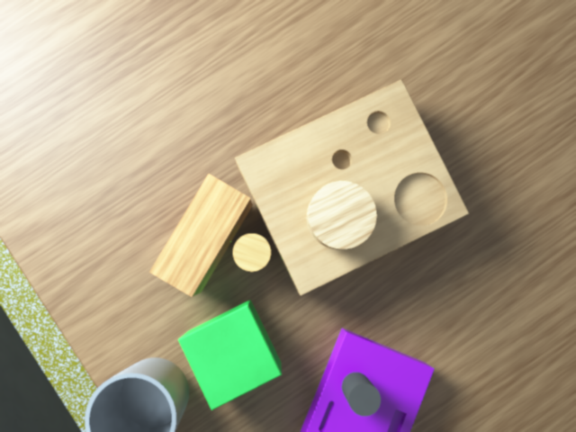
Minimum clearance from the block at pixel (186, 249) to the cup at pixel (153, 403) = 63 mm
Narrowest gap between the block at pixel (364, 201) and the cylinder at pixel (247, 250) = 5 mm
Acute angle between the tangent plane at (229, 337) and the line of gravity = 90 deg
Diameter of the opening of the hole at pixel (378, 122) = 19 mm
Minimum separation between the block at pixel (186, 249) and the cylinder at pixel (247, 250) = 8 mm
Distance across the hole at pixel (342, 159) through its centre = 17 mm
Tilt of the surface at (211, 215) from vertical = 90 deg
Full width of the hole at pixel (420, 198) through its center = 43 mm
